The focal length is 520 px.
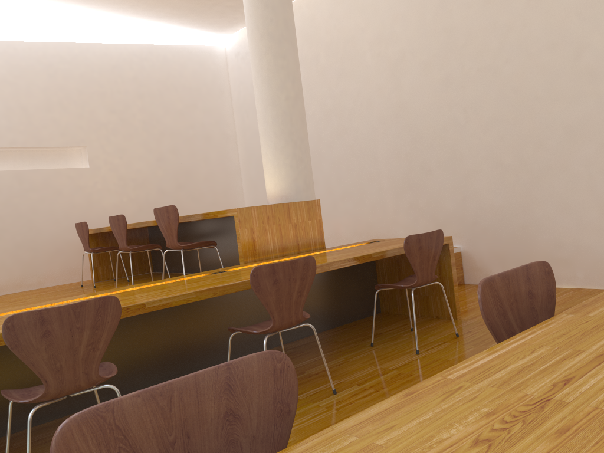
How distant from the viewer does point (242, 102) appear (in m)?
7.69

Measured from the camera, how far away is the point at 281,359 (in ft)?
2.87

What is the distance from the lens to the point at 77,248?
6.36 m

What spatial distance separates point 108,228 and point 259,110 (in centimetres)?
212

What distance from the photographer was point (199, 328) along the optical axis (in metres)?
3.24

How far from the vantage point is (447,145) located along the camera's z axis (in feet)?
16.9

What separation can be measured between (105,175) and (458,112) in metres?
4.32

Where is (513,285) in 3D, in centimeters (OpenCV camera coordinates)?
(56, 16, 139)

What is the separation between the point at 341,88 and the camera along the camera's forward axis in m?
6.15

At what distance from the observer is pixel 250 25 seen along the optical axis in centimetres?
447

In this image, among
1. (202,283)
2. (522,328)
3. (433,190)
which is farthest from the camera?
(433,190)

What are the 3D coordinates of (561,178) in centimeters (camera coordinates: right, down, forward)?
(216, -40, 435)

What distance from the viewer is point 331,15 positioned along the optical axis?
6.13 m

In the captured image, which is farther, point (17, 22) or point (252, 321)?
point (17, 22)

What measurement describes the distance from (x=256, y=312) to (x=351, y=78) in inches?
138

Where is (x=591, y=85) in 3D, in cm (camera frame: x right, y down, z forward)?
(227, -111, 410)

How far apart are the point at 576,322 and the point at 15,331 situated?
164 cm

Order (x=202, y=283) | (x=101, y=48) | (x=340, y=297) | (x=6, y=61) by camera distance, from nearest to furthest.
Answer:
(x=202, y=283) → (x=340, y=297) → (x=6, y=61) → (x=101, y=48)

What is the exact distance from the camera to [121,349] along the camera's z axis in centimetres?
293

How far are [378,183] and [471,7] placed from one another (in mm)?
1984

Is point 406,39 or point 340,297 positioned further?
point 406,39

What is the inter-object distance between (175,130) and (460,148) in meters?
4.01

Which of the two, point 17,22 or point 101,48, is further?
point 101,48
